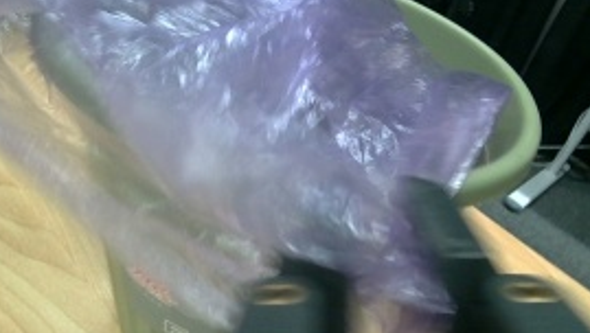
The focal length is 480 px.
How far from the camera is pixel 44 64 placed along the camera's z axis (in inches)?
4.92

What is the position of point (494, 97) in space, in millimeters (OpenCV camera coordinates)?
(72, -25, 166)

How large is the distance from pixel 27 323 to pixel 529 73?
203.4 cm

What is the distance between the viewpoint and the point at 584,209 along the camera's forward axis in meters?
1.72

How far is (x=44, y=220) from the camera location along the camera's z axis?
347mm

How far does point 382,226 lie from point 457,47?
20.3 cm

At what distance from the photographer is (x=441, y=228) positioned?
0.08 meters

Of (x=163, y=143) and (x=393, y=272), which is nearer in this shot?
(x=393, y=272)

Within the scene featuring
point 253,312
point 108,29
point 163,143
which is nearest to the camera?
point 253,312

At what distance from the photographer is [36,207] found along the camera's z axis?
35.5cm

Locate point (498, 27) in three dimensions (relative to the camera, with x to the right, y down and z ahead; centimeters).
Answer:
(86.7, -59.2, 197.0)

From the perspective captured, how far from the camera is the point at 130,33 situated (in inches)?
5.26

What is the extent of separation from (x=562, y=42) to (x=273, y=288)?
2.06 meters

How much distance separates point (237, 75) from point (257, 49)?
17 mm

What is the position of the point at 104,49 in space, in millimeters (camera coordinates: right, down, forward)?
(-47, -29, 124)

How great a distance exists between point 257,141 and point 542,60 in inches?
80.88

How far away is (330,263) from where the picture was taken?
85 mm

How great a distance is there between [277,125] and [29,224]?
287 millimetres

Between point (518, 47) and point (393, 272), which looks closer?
point (393, 272)

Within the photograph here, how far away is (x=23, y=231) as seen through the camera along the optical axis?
336 millimetres

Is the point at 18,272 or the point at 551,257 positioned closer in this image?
the point at 18,272

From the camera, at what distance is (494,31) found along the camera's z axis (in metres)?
1.98

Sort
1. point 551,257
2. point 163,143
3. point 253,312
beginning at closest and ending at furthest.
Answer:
point 253,312
point 163,143
point 551,257
